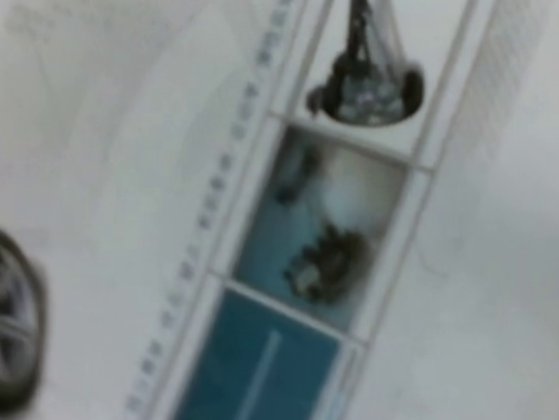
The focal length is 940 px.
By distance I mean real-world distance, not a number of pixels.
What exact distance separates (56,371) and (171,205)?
0.033 m

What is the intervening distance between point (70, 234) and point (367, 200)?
51 millimetres

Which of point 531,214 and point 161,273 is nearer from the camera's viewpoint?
point 531,214

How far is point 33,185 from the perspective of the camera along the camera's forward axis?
0.506ft

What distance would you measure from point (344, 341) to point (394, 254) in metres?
0.014

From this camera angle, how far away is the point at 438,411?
0.394 ft

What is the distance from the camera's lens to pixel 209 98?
140 mm

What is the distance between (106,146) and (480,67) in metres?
0.060

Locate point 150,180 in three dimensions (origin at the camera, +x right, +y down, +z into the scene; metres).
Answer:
(-0.020, -0.004, 0.144)

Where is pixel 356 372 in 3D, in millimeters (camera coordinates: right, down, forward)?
(10, 22, 125)

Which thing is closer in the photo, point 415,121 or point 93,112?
point 415,121

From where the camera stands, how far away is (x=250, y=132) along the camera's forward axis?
13.6 centimetres

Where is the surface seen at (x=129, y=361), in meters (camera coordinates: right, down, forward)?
(-0.023, 0.023, 0.143)

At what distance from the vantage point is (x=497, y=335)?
11.8 centimetres

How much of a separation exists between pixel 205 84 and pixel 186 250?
25mm

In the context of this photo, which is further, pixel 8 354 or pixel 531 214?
pixel 8 354

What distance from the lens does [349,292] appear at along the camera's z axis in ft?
0.417

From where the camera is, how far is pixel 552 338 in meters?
0.116

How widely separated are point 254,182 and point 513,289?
4.0 centimetres

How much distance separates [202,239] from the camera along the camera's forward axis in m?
0.139

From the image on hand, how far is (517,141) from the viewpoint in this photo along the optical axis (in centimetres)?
11.9
